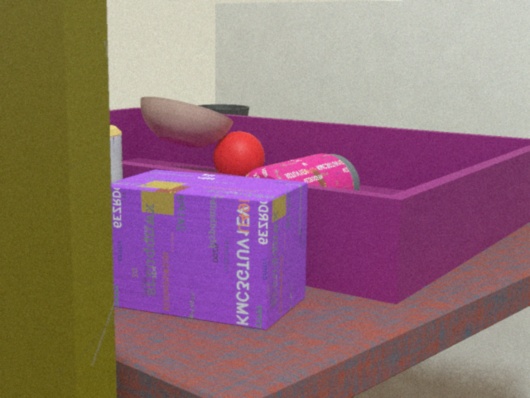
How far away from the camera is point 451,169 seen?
3.162 feet

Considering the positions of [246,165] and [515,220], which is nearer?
[515,220]

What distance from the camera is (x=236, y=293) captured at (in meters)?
0.542

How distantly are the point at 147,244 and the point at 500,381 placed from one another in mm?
984

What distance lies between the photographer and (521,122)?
4.262ft

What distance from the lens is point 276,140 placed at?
3.574ft

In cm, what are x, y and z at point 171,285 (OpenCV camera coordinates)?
(-6.2, 5.7, 55.9)

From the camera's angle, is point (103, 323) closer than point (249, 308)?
Yes

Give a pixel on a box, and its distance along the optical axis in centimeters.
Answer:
[209, 246], 54.3 centimeters

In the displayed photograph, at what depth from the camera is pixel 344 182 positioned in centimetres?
80.8

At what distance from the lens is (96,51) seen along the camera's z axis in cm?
32.4

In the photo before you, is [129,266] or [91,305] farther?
[129,266]

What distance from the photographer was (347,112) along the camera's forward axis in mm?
1521

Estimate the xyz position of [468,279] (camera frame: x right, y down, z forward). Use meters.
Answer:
(0.158, 0.062, 0.656)

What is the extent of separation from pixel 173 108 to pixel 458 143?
32.6 cm

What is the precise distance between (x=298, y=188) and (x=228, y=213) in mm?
62

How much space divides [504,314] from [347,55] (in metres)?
0.921

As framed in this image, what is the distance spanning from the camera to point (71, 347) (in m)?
0.338
